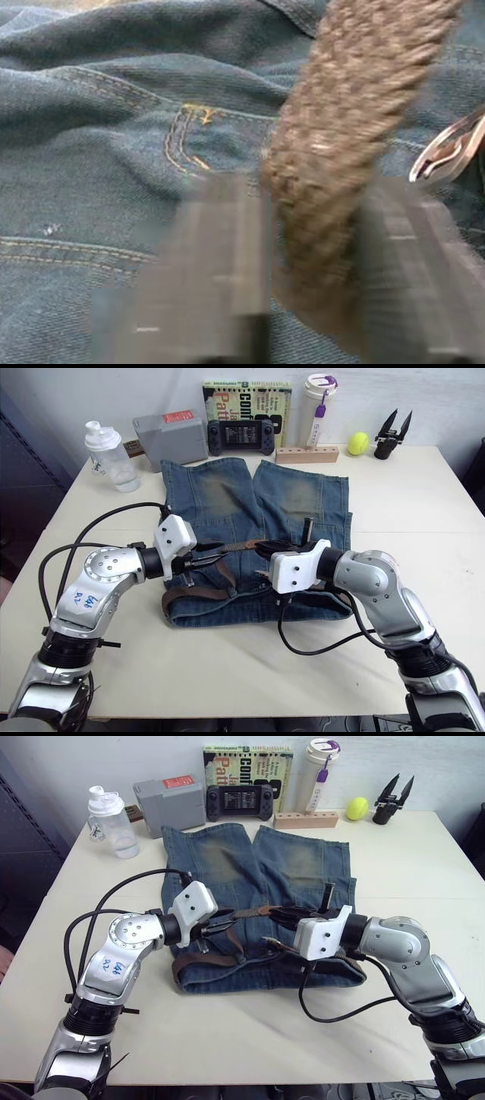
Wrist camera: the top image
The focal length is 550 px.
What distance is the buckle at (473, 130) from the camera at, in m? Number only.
0.19

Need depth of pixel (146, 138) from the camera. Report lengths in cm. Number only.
26

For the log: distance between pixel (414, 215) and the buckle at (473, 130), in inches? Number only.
5

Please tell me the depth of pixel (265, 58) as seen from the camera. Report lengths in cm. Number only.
28

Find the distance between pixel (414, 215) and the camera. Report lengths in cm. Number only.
8

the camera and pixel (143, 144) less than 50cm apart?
yes

